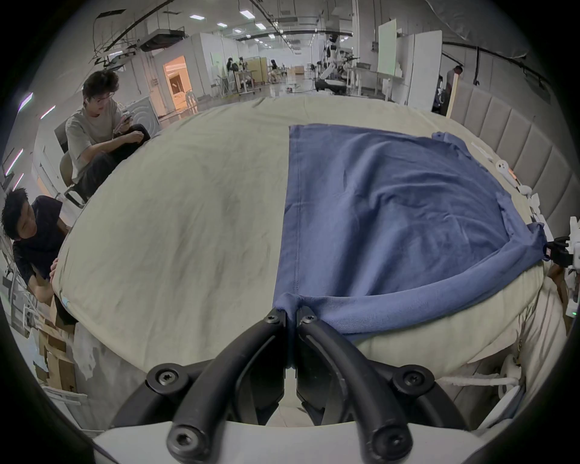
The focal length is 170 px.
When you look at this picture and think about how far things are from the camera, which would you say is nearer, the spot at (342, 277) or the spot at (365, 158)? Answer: spot at (342, 277)
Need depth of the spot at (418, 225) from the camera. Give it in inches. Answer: 6.9
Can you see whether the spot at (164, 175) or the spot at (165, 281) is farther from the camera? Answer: spot at (164, 175)
